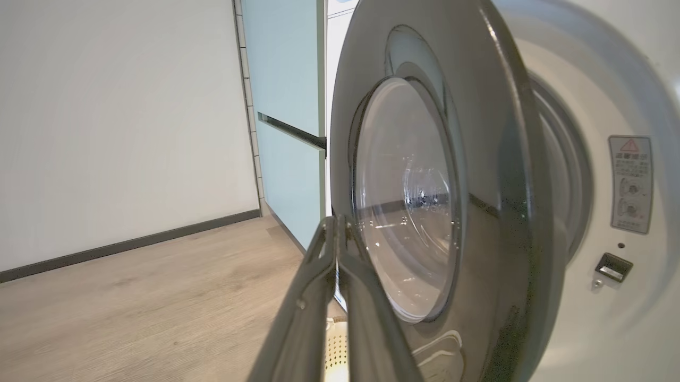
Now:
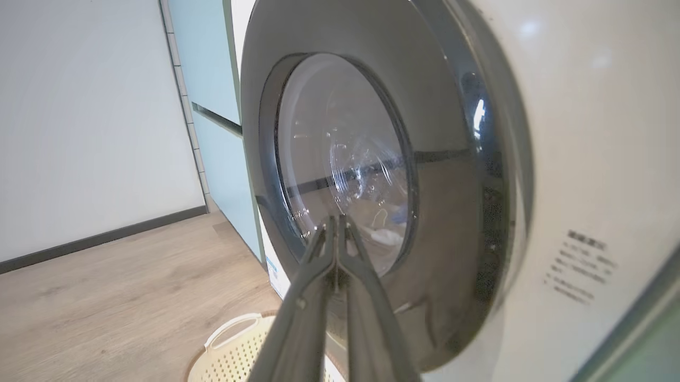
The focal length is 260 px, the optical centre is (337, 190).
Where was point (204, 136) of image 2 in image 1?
[265, 144]
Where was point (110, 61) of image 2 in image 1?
[185, 72]
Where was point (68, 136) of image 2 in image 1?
[143, 139]
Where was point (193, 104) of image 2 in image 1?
[259, 114]
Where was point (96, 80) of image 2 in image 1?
[172, 89]
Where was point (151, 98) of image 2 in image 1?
[218, 107]
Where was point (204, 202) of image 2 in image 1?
[258, 206]
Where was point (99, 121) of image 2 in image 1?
[171, 126]
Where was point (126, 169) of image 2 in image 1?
[190, 171]
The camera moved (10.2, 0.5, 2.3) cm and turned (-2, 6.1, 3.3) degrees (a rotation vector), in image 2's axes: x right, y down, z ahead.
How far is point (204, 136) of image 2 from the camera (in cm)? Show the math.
Match in image 1: (265, 144)
Lens distortion: small
Corrected for the turn = (265, 144) rotated by (2, -6.1, -3.3) degrees = (231, 138)
Disparity in x = 231 − 204 = 27 px
Pixels from centre = 231 − 337 = -106 px
Depth = (focal length × move right − pixels from centre × move ahead) ÷ disparity = (260 × 10.2 − (-106) × 2.3) ÷ 27 = (2652 − (-243.8)) ÷ 27 = 2895.8 ÷ 27 = 107.3 cm
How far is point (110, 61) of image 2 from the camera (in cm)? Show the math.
Match in image 1: (185, 72)
Lens distortion: too large to triangulate
Estimated depth ≈ 99.6 cm
